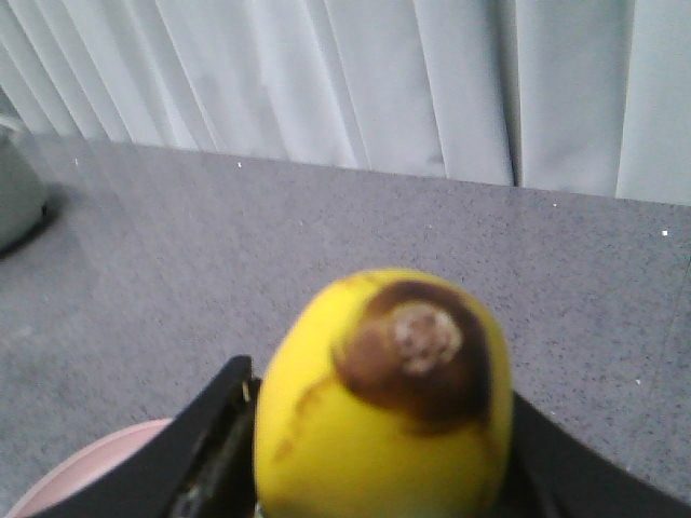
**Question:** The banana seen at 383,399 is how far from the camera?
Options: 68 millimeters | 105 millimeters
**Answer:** 68 millimeters

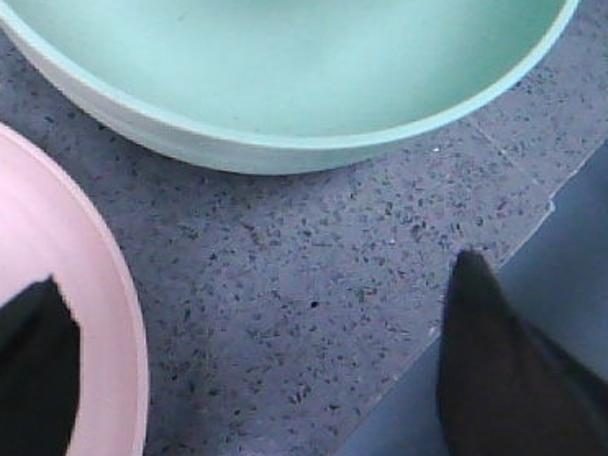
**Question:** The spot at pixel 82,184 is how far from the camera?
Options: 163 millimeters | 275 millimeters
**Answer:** 275 millimeters

